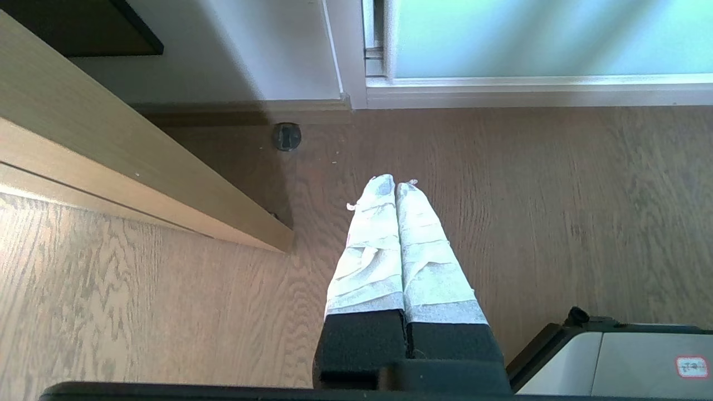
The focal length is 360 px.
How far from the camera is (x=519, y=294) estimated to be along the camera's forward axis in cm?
66.7

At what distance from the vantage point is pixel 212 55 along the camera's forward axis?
22.49 inches

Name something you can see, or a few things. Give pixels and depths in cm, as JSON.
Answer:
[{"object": "round floor stop", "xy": [286, 137], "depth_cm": 76.1}]

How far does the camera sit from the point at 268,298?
2.240ft

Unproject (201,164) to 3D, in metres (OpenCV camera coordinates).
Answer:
(-0.145, -0.039, 0.333)

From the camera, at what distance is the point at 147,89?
26.34 inches

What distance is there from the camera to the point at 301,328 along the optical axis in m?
0.666

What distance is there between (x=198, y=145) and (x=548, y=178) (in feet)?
2.383

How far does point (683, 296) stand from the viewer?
2.145 ft

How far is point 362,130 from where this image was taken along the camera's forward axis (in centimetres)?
76.3

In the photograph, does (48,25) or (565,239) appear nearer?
(48,25)

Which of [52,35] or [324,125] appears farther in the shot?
[324,125]

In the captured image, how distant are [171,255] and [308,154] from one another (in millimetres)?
339

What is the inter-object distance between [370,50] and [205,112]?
1.160ft

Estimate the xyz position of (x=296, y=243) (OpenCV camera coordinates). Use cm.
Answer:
(-12.1, 7.4, 70.8)

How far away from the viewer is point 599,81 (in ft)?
2.256

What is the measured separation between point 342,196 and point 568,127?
486 millimetres
